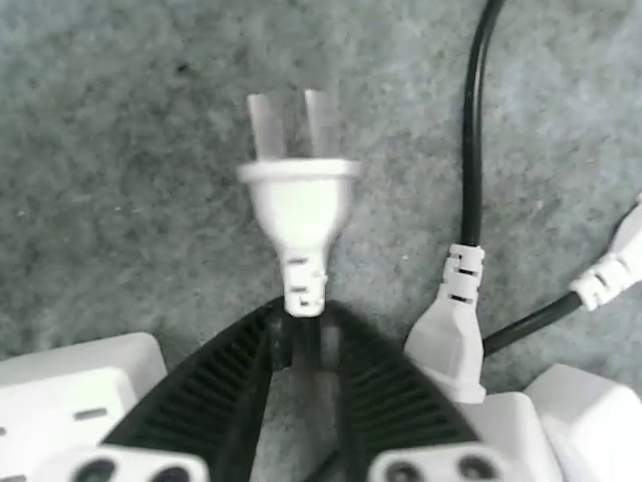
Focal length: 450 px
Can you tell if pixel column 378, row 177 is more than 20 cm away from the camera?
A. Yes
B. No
B
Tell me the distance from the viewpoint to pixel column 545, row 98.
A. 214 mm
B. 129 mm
B
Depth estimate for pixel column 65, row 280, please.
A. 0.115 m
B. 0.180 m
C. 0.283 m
A
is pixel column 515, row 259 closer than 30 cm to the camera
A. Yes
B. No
A
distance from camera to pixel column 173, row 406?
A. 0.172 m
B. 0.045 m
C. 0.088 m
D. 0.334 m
C
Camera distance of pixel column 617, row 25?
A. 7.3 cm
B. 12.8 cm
B
